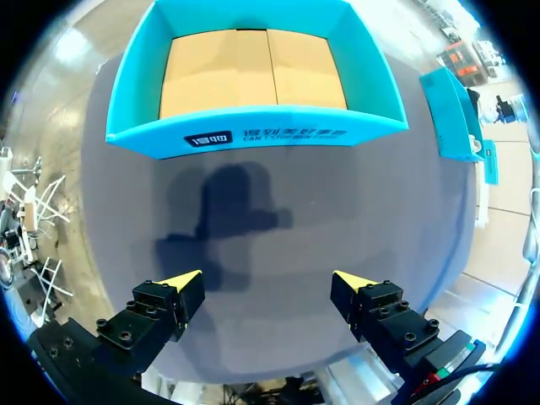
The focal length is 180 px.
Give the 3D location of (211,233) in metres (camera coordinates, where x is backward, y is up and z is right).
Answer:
(-0.286, -0.045, -0.095)

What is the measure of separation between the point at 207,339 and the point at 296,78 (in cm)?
58.4

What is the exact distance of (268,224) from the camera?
0.30 m

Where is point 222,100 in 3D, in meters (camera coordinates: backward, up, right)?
(-0.260, 0.181, -0.079)

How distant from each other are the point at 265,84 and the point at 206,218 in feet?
0.85

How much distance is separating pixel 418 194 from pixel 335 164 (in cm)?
29.3

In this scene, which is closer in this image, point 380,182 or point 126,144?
point 126,144

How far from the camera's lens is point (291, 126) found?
0.617ft

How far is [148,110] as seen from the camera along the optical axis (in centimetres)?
19.9

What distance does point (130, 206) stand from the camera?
10.05 inches

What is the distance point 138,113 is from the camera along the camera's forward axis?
0.17 meters

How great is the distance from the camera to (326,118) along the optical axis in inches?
6.45

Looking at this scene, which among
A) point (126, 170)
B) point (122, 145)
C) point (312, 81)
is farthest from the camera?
point (312, 81)

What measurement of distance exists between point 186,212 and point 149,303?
0.761ft

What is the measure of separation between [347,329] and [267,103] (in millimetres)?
562

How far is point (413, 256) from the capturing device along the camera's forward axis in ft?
1.24

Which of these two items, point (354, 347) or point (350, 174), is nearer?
point (350, 174)

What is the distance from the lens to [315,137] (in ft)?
0.79

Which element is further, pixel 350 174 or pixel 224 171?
pixel 350 174

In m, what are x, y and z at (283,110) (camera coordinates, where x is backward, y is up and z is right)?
(-0.146, 0.087, 0.013)

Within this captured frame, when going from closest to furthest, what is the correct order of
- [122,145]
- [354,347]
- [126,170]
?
[122,145]
[126,170]
[354,347]

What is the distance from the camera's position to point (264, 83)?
26.6cm

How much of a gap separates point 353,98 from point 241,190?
0.28 metres
